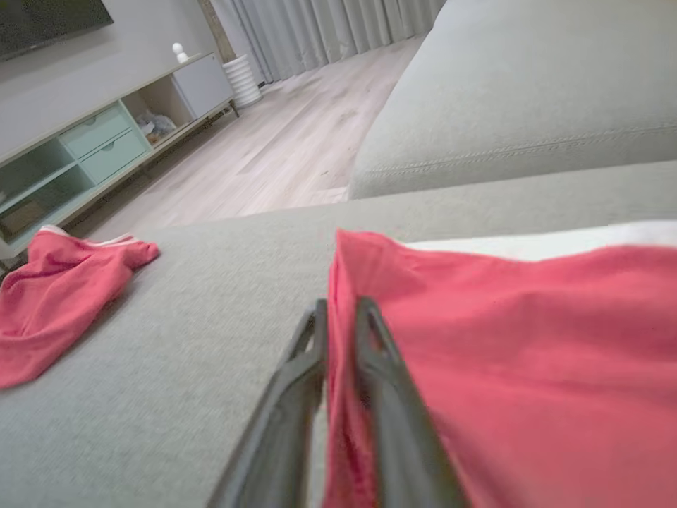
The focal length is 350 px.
Point column 197, row 268 is at a depth of 1 ft.
For point column 391, row 80 versus point column 257, row 100, the deeper object is point column 257, row 100.
From where the picture was taken, point column 396, row 69 is about 8 ft away.
The distance from the camera to point column 177, row 136 is 8 ft.
From the camera's viewpoint, the farther of point column 214, row 387 and point column 538, row 108 is point column 538, row 108.
